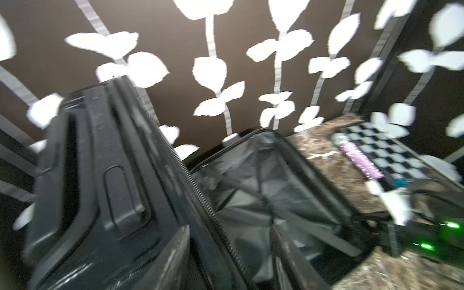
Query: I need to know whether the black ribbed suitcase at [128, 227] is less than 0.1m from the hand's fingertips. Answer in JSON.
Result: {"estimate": true}
